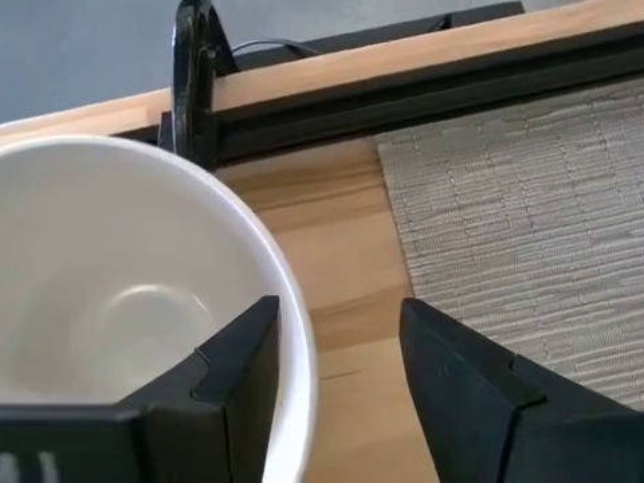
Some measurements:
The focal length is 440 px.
**Question:** Where along the depth axis is the woven placemat at 573,227, counting from the camera, in centimeters?
**Answer:** 21.3 cm

**Question:** Please tell me the depth of the surface at 628,310 as seen from the camera. (in centimeters)
**Answer:** 20.7 cm

**Question:** What is the depth value of the surface at 23,148, in centimeters?
**Answer:** 13.2 cm

**Question:** Next, the distance between the surface at 408,231 and the woven placemat at 573,227. (in centimeters)
**Answer:** 8.0 cm

**Question:** how far away is the surface at 267,57 from the camera in this shot
(in centimeters)
**Answer:** 22.2 cm

**Question:** What is the distance between the surface at 158,252 and the surface at 132,136, measured point to point, in centimeters?
**Answer:** 5.6 cm

**Question:** quick q: the surface at 408,231 farther from cam than the surface at 158,252? (Y/N)
**Answer:** Y

**Question:** How far away does the surface at 132,136 sit from the point where this was shot, in centimeters?
**Answer:** 19.2 cm

